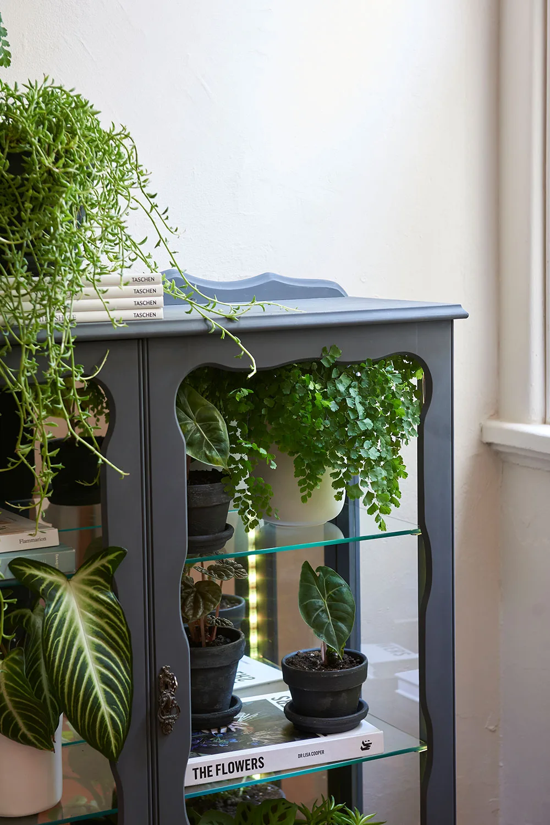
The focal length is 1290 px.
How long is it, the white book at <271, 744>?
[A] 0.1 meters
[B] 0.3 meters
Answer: B
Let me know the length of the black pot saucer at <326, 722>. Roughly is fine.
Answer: 0.1 meters.
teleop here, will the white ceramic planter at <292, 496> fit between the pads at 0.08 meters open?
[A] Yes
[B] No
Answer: B
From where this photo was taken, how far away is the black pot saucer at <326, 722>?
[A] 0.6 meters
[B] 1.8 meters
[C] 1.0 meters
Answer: B
